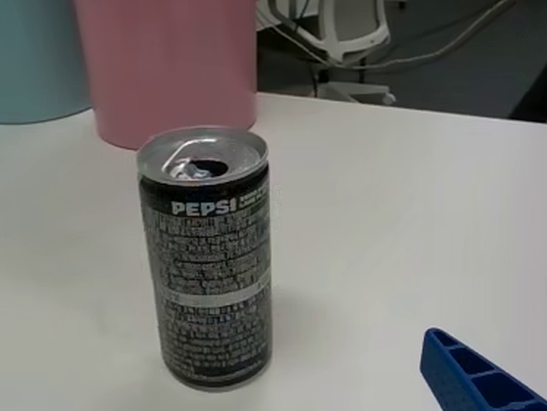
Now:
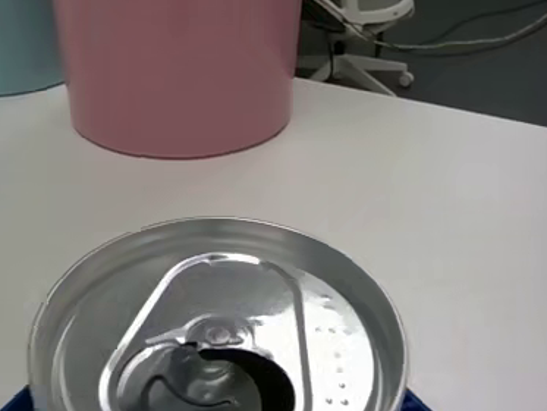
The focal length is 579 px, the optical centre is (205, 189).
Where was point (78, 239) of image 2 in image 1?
[113, 199]
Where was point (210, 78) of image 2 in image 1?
[193, 92]
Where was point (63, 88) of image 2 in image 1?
[91, 111]
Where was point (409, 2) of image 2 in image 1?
[385, 30]
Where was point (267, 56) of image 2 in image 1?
[232, 75]
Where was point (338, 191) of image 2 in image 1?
[285, 161]
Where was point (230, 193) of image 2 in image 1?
hidden
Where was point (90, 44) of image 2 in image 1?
[110, 75]
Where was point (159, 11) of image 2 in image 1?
[156, 49]
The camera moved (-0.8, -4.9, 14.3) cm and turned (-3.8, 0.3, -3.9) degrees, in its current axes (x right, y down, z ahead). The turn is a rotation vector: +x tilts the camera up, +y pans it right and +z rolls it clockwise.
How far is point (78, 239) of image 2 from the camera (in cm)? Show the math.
In image 1: (113, 199)
Lens distortion: small
With the camera's turn undone = (113, 199) rotated by (3.8, -0.3, 3.9) degrees = (111, 154)
Shift in y = 154 - 239 = -85 px
Pixels from centre = 154 - 189 = -35 px
Depth = (focal length × move down - pixels from centre × move ahead) / shift = (579 × (-4.9) - (-35) × 14.3) / (-85) = (-2837.1 - (-500.5)) / (-85) = -2336.6 / (-85) = 27.5 cm
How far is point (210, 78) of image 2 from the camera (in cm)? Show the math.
In image 1: (193, 92)
Lens distortion: small
With the camera's turn undone = (193, 92) rotated by (3.8, -0.3, 3.9) degrees = (198, 51)
Shift in y = 51 - 78 = -27 px
Pixels from centre = 51 - 189 = -138 px
Depth = (focal length × move down - pixels from centre × move ahead) / shift = (579 × (-4.9) - (-138) × 14.3) / (-27) = (-2837.1 - (-1973.4)) / (-27) = -863.7 / (-27) = 32.0 cm
